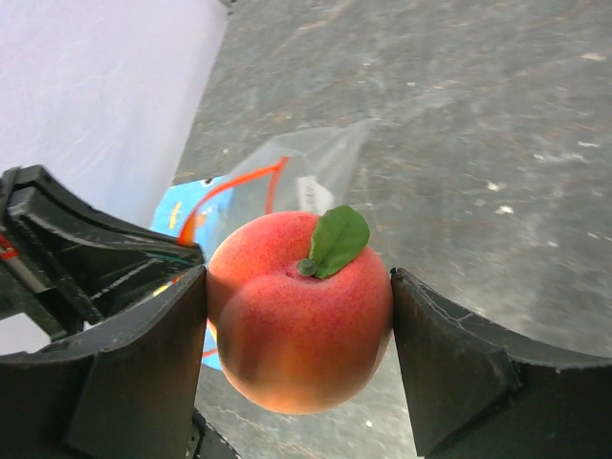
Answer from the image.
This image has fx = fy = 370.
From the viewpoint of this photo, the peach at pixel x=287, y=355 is 11.5 centimeters away.
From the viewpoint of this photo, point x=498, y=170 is 33.1 centimeters away.
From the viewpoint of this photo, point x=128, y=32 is 69.1 centimeters away.
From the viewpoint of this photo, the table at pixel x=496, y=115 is 34.4 centimeters away.
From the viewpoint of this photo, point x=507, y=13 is 36.1 centimeters away.
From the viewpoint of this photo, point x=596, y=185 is 28.1 centimeters away.
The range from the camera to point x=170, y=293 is 11.3 centimeters.
